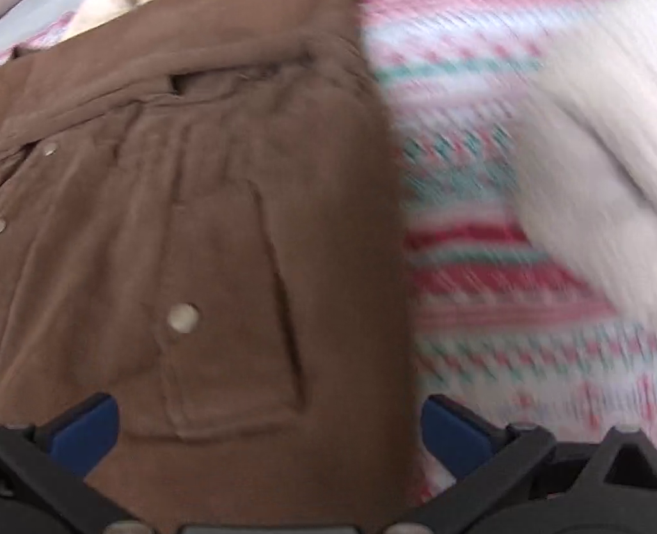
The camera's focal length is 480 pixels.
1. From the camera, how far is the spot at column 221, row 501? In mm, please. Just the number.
168
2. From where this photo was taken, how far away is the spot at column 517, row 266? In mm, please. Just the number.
213
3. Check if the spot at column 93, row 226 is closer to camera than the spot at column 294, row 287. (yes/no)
No
